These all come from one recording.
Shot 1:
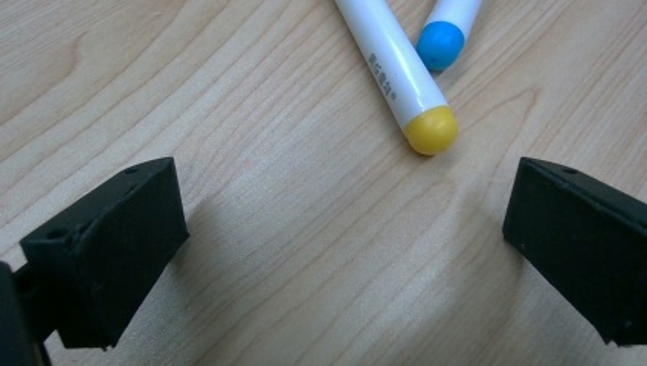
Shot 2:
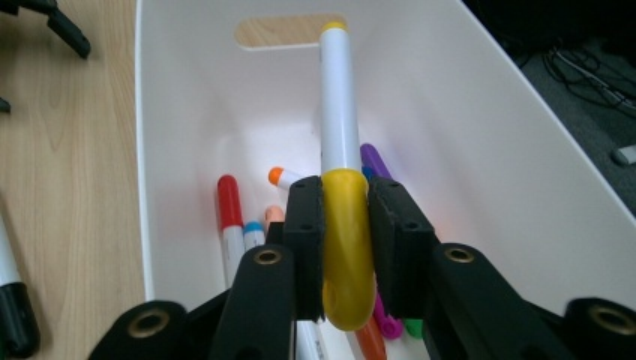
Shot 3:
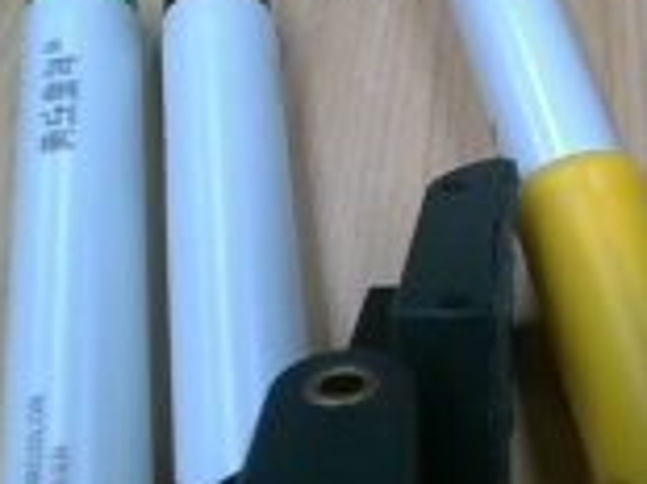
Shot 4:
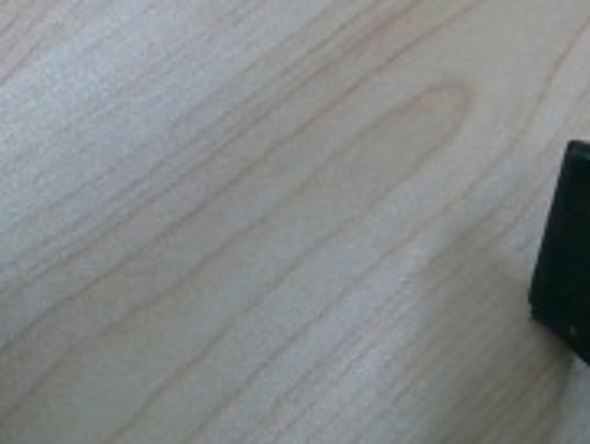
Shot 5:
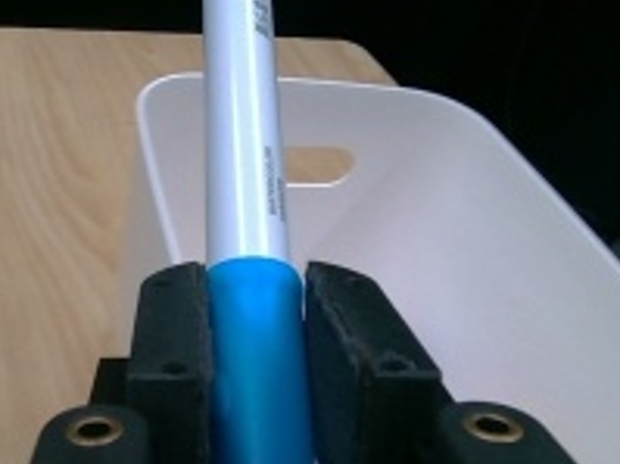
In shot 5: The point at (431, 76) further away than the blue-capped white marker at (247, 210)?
yes

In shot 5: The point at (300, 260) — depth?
41.1 centimeters

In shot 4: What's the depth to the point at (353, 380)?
9.6 centimeters

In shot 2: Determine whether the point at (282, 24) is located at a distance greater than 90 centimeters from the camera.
no

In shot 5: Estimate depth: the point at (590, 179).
168.2 centimeters

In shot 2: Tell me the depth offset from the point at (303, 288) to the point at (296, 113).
22.8 centimeters

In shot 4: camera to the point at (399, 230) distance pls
10.5 centimeters

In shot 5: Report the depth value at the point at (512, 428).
7.1 centimeters

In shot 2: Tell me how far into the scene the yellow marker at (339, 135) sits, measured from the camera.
11.4 centimeters

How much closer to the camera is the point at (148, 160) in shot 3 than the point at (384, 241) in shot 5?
27.5 centimeters

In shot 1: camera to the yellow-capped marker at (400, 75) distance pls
10.0 centimeters

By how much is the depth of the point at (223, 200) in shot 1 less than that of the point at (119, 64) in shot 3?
2.6 centimeters

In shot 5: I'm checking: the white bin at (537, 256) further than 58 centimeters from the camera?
no

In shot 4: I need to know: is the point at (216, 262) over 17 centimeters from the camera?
no

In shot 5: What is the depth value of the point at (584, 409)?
30.5 centimeters

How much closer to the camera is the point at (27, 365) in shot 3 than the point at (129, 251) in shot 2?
13.6 centimeters

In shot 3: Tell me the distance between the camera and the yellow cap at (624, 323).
8.1 centimeters

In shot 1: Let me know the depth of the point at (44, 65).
11.6 centimeters

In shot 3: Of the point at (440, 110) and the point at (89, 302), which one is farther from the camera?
the point at (440, 110)

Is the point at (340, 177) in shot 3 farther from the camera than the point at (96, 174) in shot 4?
yes

